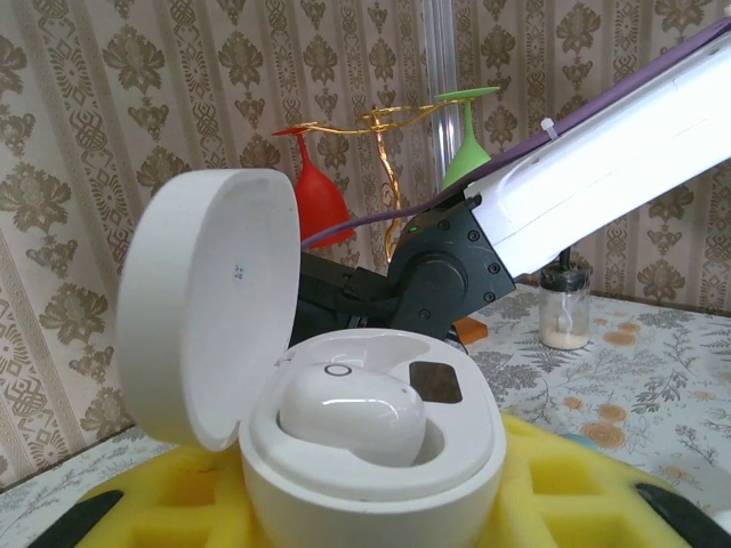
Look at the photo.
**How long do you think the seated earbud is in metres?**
0.020 m

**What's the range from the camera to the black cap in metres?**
0.572 m

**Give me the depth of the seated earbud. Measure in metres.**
0.058 m

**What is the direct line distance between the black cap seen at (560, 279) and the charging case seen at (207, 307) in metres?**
0.573 m

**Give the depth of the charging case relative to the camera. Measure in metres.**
0.067 m

